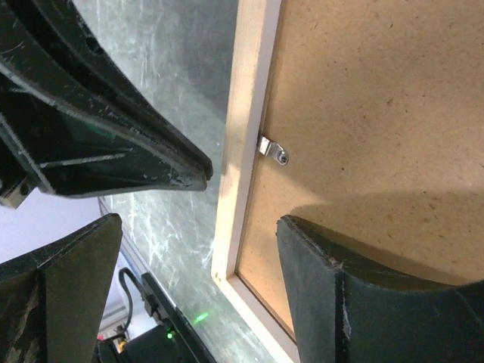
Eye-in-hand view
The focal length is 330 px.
the plain brown fibreboard backing board at (396, 111) left-right relation to gripper: Right.
the small metal clip at (269, 147) along-axis offset from the fingertips: 22 millimetres.
the small metal clip at (269, 147) side relative to gripper (left/right): Right.
